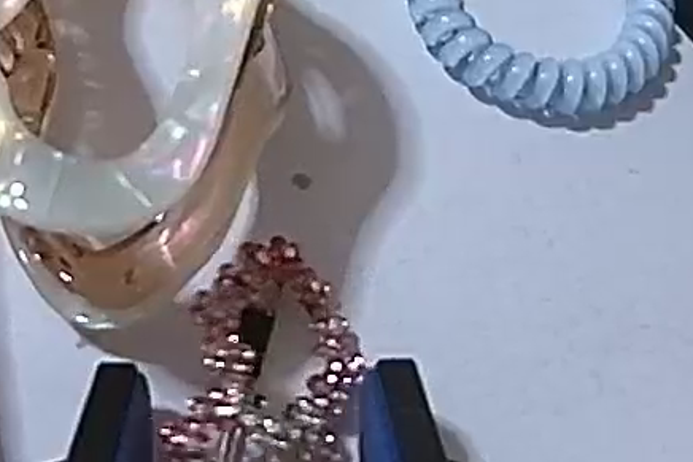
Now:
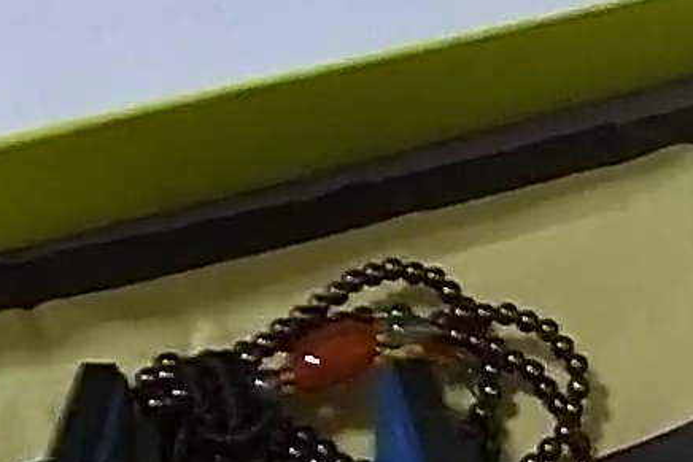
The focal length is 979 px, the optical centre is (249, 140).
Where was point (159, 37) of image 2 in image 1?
out of view
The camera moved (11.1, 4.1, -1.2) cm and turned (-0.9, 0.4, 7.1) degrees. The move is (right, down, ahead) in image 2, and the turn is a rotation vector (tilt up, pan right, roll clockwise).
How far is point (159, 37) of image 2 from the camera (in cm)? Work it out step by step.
Match in image 1: out of view, so can't triangulate
Depth ≈ 15.9 cm
